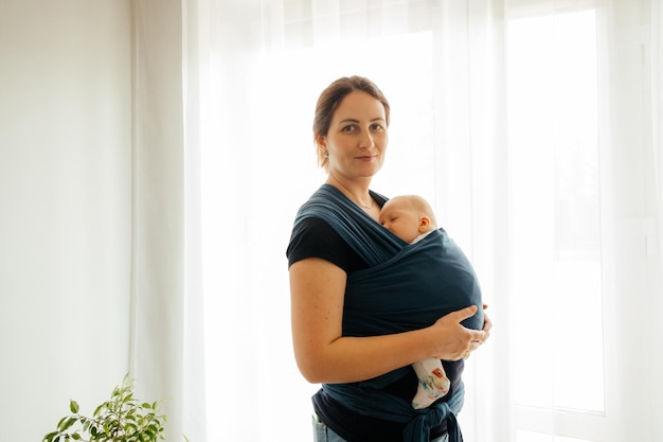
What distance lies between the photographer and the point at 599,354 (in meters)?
1.66

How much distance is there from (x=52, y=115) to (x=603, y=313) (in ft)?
6.39

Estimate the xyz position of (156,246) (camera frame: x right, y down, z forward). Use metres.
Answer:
(-0.72, 0.10, 2.24)

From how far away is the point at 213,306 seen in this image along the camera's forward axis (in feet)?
7.16

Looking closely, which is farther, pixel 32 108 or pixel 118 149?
pixel 118 149

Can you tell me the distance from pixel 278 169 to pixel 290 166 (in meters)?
0.05

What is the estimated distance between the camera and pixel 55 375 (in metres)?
1.94

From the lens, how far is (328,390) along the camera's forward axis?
1241mm

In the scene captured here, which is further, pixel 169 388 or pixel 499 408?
pixel 169 388

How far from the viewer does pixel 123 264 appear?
2.23 meters

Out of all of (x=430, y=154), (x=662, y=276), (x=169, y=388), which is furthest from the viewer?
(x=169, y=388)

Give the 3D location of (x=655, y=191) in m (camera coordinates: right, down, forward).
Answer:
(0.93, -0.09, 1.58)

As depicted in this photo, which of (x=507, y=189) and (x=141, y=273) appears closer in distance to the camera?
(x=507, y=189)

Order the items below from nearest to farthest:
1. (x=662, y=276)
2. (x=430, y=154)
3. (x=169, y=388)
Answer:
1. (x=662, y=276)
2. (x=430, y=154)
3. (x=169, y=388)

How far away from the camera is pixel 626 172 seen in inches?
63.3

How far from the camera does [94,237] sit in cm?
211

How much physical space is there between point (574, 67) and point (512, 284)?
2.29 feet

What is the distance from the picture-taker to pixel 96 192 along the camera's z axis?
212 centimetres

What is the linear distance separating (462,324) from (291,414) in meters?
1.11

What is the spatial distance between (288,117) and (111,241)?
34.1 inches

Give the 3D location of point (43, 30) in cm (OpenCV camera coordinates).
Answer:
(-101, -67, 193)

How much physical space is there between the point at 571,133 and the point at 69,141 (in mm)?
1734

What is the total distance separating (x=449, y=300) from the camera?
1.14 meters
